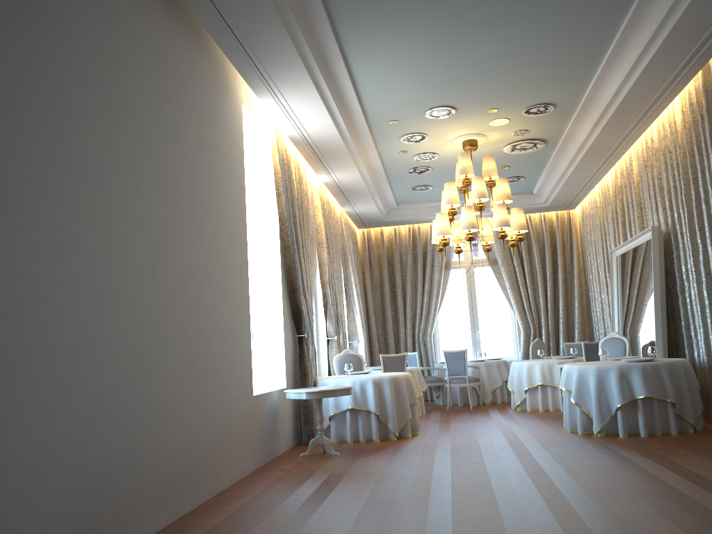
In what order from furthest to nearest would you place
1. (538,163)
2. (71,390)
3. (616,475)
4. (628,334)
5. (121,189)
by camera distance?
(538,163) > (628,334) > (616,475) > (121,189) > (71,390)

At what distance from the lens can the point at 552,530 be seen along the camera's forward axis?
12.4 feet

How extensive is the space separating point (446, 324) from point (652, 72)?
14488 millimetres

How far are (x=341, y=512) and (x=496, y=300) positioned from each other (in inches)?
665

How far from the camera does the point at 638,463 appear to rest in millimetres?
5594

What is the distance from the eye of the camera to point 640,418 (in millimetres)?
7125

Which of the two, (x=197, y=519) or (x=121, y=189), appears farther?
(x=197, y=519)

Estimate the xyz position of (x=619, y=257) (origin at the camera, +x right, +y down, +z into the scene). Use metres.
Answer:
(4.41, -0.16, 10.31)

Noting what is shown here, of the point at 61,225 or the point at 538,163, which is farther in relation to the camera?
the point at 538,163

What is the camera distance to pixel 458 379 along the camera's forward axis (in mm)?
11603

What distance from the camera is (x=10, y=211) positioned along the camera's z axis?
3084 millimetres

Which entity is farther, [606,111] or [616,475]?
[606,111]

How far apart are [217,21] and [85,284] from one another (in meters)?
2.80

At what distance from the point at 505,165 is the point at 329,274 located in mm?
3704

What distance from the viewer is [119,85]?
4.28m

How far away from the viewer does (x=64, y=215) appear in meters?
3.53

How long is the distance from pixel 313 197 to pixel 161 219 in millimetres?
5367

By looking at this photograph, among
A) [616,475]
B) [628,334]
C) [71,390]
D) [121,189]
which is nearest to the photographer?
[71,390]

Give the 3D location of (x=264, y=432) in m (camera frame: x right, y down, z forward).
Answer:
(-1.02, 1.85, 6.89)

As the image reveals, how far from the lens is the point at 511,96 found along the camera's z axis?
7997 millimetres

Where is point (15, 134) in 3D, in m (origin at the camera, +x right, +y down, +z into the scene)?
(-1.75, -0.68, 3.17)

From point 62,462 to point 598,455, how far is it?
193 inches

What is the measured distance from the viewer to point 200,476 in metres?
5.09
